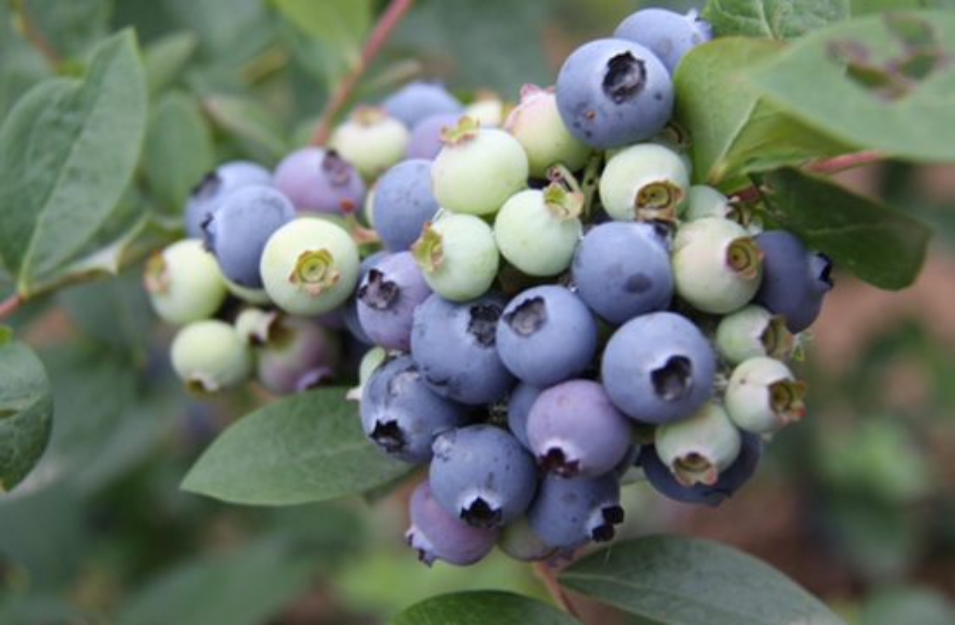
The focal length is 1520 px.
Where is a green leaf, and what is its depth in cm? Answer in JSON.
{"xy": [294, 453], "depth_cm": 24.0}
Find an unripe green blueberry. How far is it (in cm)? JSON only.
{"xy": [309, 266], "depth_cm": 22.1}
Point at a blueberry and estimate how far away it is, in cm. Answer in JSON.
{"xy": [613, 92], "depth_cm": 20.2}
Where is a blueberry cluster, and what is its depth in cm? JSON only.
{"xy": [511, 296], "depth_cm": 20.8}
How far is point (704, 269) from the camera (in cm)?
19.5
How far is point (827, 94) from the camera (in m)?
0.171
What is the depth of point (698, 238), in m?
0.197
